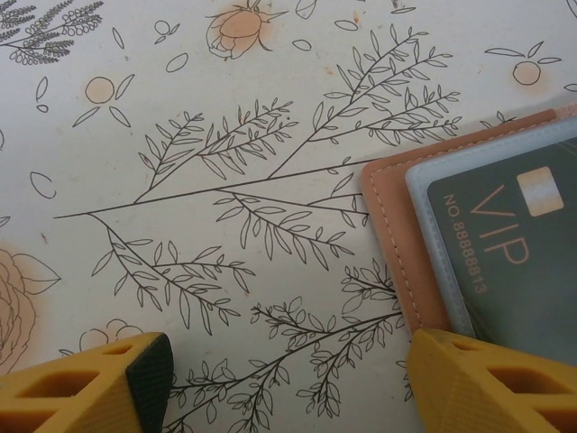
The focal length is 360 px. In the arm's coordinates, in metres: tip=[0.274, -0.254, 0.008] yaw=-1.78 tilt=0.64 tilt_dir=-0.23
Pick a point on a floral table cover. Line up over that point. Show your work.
Floral table cover: pixel (226, 226)
Spot straight below the gripper: (291, 346)
Gap right in the image ≈ -0.018 m
Gap up in the image ≈ 0.033 m
Image right, in the arm's axes = (cos(yaw), sin(yaw)) = (cos(-1.78), sin(-1.78)) = (-0.208, -0.978)
Image up, in the arm's axes = (-sin(yaw), cos(yaw)) = (0.978, -0.208)
Move = gap right × image right + gap up × image up = -0.018 × (-0.208, -0.978) + 0.033 × (0.978, -0.208) = (0.036, 0.011) m
New position = tip + move = (0.274, -0.254) + (0.036, 0.011) = (0.310, -0.243) m
Distance to move = √(0.036² + 0.011²) = 0.038 m
Lined up already (within 0.02 m)? 0.038 ≥ 0.02, so no
